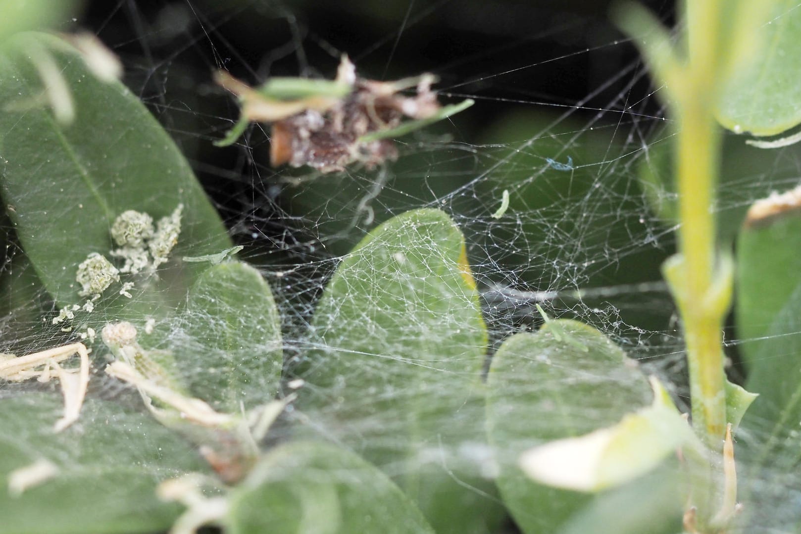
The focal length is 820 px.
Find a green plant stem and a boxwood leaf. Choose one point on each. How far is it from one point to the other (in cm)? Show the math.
Green plant stem: pixel (699, 267), depth ≈ 5.8 cm
Boxwood leaf: pixel (614, 448), depth ≈ 5.8 cm
Gap across the image ≈ 1.4 cm
Depth gap = 5.8 - 5.8 = 0.0 cm
Total distance = sqrt(gap across the image^2 + depth gap^2) = sqrt(1.4^2 + 0.0^2) = 1.4 cm
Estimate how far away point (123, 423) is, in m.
0.085
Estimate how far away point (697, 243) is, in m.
0.056
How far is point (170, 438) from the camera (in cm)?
8.4
